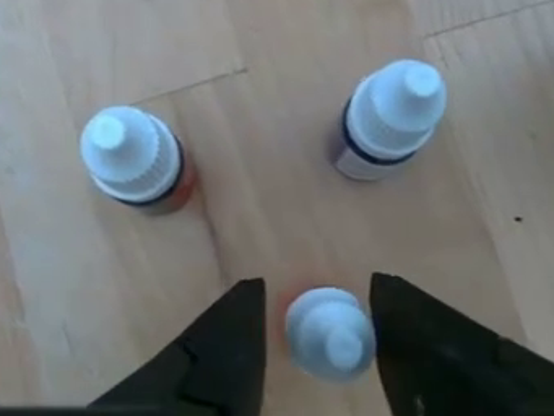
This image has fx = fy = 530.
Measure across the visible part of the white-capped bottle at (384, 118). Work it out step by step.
True size ≈ 1.7 cm
Opposite edges: (351, 97), (422, 142)
Apparent size = sqrt((422 - 351)^2 + (142 - 97)^2) = 84 px
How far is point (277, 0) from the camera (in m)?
0.140
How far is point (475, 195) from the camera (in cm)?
13.5
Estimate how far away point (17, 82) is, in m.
0.136
